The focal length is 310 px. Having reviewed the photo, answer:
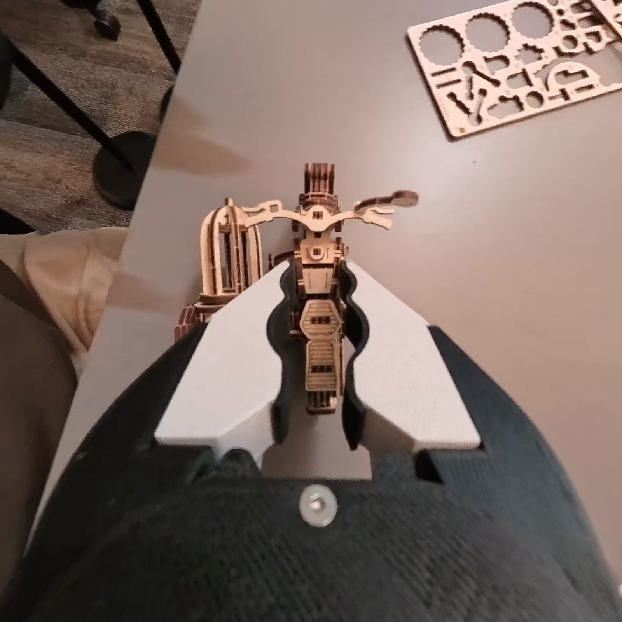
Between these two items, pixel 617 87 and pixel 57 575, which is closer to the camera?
pixel 57 575

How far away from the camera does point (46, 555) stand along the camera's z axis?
0.052 meters

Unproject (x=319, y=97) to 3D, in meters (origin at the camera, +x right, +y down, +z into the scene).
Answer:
(0.006, -0.150, 0.209)

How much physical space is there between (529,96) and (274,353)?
0.263m

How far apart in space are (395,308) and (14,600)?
9.5 cm

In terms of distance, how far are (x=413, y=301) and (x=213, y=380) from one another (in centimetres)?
15.0

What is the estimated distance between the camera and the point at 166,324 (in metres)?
0.196

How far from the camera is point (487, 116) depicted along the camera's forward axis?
202mm

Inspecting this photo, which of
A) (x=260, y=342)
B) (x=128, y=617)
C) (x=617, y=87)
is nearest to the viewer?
(x=128, y=617)

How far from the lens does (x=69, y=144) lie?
3.157 ft

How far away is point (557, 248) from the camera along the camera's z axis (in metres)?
0.199

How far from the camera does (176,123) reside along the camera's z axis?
207mm

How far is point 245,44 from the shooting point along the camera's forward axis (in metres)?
0.212

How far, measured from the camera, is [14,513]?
0.186m

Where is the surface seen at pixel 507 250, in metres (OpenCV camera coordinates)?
(0.129, -0.040, 0.199)

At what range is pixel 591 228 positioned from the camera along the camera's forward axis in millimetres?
200

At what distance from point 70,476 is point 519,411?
0.296 feet

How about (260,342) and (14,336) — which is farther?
(14,336)

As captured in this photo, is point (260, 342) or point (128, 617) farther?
point (260, 342)

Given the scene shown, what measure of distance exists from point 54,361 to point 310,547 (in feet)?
0.803

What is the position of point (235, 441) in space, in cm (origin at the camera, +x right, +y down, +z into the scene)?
(-1.5, 2.7, 6.7)

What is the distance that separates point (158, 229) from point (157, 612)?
199mm

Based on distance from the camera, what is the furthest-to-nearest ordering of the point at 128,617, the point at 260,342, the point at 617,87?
the point at 617,87 → the point at 260,342 → the point at 128,617
